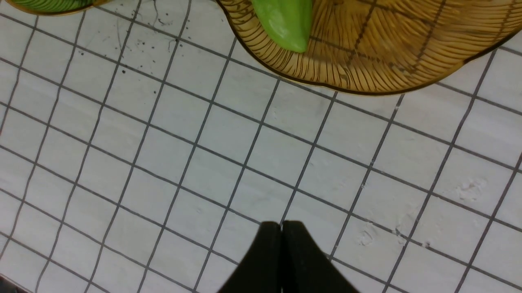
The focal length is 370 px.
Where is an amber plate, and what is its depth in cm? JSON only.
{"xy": [387, 53], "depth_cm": 28.9}
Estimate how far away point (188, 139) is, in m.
0.325
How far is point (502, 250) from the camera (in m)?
0.279
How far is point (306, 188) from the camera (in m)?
0.306
